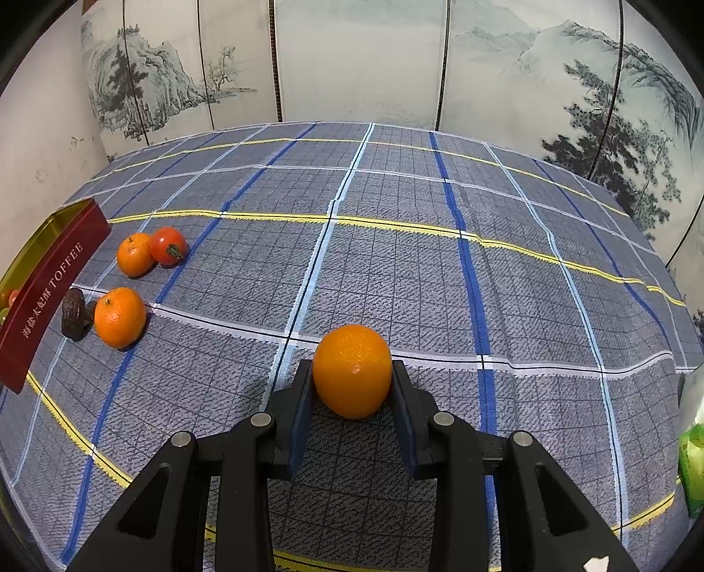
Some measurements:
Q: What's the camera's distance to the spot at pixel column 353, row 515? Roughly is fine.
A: 3 in
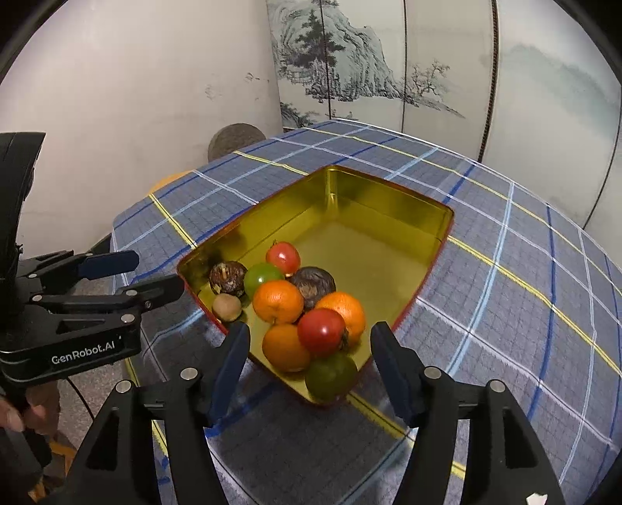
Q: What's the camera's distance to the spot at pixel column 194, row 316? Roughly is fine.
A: 8 in
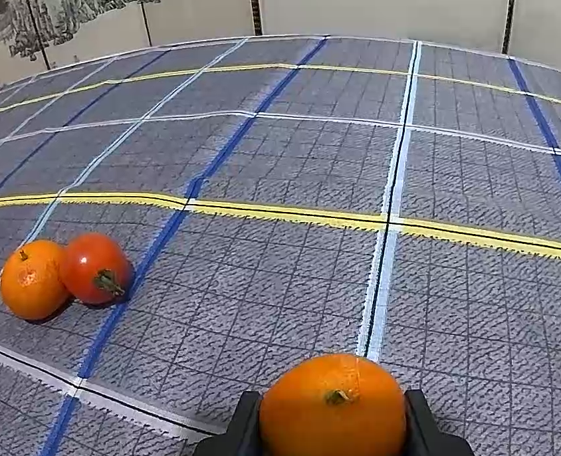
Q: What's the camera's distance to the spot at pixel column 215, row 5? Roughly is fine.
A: 33 in
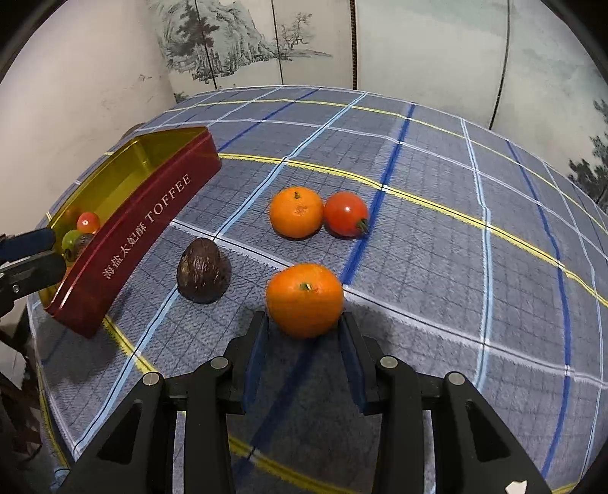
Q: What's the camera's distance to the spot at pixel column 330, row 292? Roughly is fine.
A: 4 in
